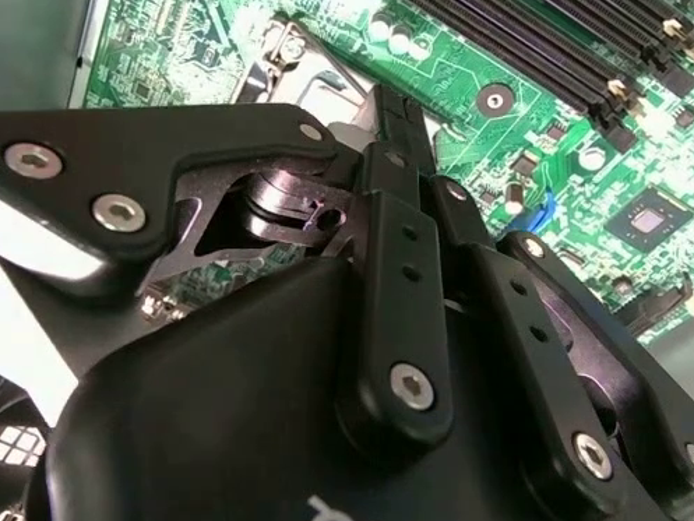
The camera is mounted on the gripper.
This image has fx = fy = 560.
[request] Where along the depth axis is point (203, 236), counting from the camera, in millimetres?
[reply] roughly 110 mm
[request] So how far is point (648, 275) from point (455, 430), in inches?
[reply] roughly 6.5 in
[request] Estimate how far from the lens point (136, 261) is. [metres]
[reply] roughly 0.073 m
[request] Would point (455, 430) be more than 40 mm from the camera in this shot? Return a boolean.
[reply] true
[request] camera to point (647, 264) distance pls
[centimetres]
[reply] roughly 20.8 cm
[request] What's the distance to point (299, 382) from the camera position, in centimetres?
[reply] roughly 7.3 cm
